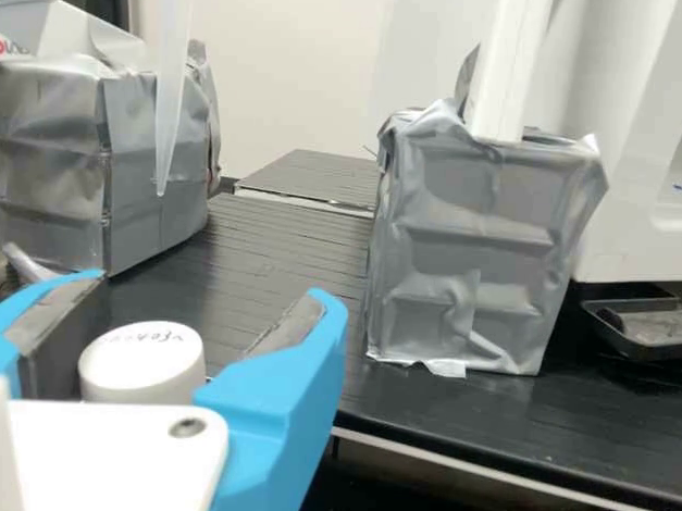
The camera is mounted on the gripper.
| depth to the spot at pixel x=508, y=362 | 23.4 cm. |
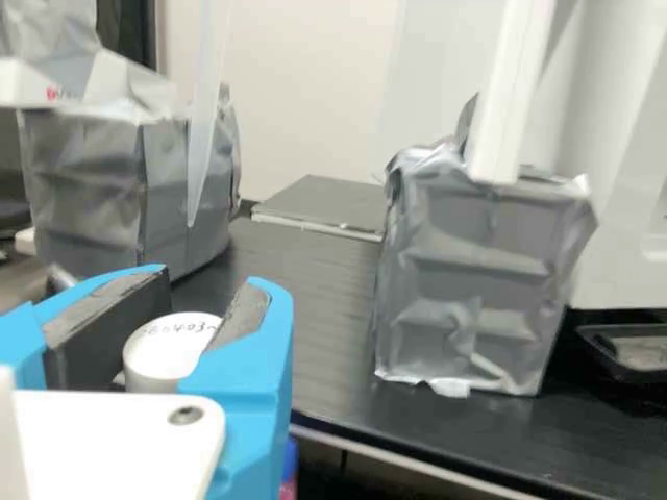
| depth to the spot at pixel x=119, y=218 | 27.5 cm. |
